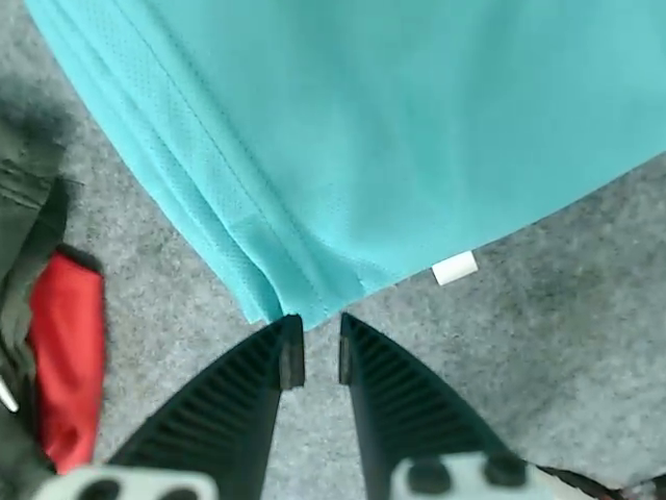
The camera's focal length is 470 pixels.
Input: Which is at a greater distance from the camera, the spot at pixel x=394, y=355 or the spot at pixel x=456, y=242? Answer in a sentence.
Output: The more distant is the spot at pixel x=456, y=242.
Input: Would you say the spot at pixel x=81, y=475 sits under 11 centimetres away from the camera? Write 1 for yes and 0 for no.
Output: 1
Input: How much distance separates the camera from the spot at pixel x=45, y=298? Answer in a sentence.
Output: It's roughly 13.7 centimetres from the lens.
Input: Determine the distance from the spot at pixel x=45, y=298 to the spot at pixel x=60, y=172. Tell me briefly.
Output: ~3.6 centimetres
